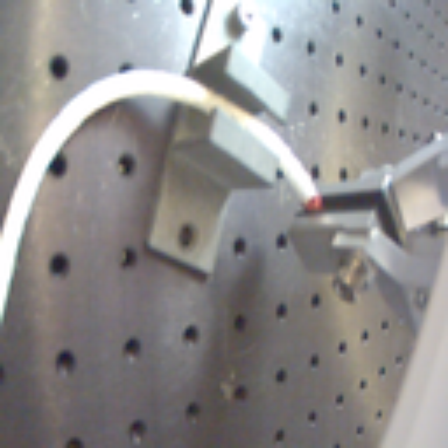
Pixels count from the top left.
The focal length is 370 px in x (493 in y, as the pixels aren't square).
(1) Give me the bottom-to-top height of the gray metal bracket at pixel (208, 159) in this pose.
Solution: 29 mm
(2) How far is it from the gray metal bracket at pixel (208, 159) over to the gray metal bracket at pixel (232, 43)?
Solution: 47 mm
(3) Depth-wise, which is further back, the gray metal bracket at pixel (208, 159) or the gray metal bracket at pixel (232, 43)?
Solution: The gray metal bracket at pixel (232, 43)
